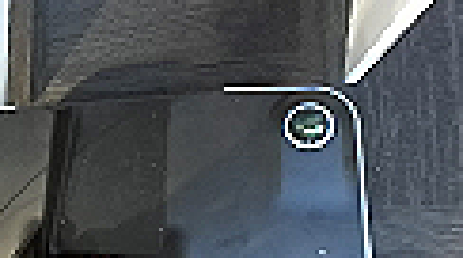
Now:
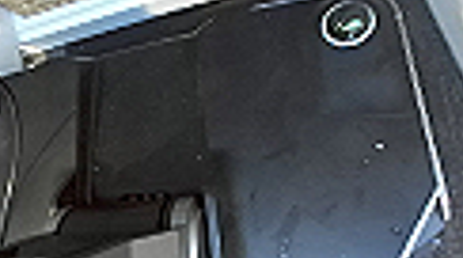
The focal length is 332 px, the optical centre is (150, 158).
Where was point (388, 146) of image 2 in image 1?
[331, 252]
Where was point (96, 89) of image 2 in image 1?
[72, 138]
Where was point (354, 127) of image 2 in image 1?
[302, 228]
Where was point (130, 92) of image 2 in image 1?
[104, 148]
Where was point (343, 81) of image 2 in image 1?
[298, 181]
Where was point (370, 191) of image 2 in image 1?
out of view
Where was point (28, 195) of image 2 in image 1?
out of view
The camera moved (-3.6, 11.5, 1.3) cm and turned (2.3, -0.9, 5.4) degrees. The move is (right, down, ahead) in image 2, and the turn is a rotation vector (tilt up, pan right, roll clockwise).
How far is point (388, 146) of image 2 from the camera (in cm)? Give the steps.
In image 1: (331, 252)
Lens distortion: small
Corrected for the turn = (331, 252) rotated by (-2.3, 0.9, -5.4) degrees = (349, 249)
Shift in y = 249 - 146 = 103 px
Pixels from centre = 249 - 158 = 91 px
Depth = (focal length * move down - pixels from centre * move ahead) / shift = (332 * 11.5 - 91 * 1.3) / 103 = (3818 - 118.3) / 103 = 3699.7 / 103 = 35.9 cm
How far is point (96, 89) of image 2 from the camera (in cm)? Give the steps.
In image 1: (72, 138)
Lens distortion: small
Corrected for the turn = (72, 138) rotated by (-2.3, 0.9, -5.4) degrees = (77, 159)
Shift in y = 159 - 89 = 70 px
Pixels from centre = 159 - 158 = 1 px
Depth = (focal length * move down - pixels from centre * move ahead) / shift = (332 * 11.5 - 1 * 1.3) / 70 = (3818 - 1.3) / 70 = 3816.7 / 70 = 54.5 cm
